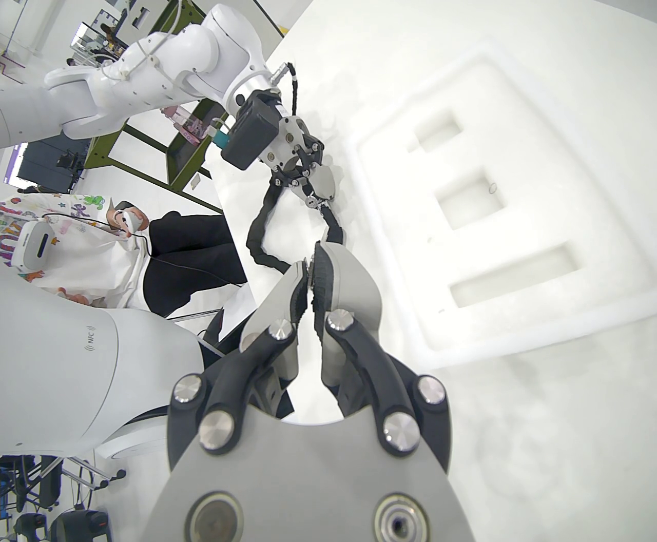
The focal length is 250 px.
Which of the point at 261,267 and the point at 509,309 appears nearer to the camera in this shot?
the point at 509,309

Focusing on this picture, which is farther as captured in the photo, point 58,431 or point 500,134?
point 58,431

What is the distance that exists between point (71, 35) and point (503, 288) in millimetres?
6849

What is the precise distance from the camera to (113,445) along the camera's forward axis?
1.181 ft

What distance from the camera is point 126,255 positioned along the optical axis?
0.822m

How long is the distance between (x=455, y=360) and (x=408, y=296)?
0.069 meters

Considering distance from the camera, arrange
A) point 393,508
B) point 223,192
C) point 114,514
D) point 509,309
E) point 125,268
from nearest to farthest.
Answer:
point 393,508
point 509,309
point 223,192
point 125,268
point 114,514

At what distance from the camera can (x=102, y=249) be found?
80.0 centimetres

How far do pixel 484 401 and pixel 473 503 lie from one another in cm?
9.4

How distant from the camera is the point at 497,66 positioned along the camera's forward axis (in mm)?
230

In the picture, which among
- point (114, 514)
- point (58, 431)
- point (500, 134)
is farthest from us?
point (114, 514)

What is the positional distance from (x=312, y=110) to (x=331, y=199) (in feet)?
0.670

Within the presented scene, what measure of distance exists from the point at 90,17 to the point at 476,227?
6.640 metres

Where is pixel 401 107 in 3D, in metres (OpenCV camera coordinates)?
(0.107, -0.188, 0.291)

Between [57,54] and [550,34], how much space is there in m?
6.919

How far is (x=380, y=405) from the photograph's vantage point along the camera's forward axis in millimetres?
62

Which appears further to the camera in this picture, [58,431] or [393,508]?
[58,431]

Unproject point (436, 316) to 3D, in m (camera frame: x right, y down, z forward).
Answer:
(0.115, 0.053, 0.226)

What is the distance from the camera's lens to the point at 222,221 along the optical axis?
897 mm

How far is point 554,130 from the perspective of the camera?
0.192m

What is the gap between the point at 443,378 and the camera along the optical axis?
0.242m

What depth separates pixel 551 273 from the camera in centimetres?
18.2

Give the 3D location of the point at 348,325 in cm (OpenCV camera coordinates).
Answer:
(1.2, 2.2, 8.5)
